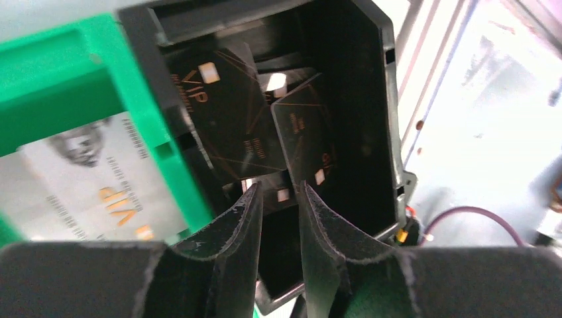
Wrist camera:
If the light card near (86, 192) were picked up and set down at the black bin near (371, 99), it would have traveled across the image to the right.
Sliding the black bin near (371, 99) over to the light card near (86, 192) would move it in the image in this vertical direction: down.
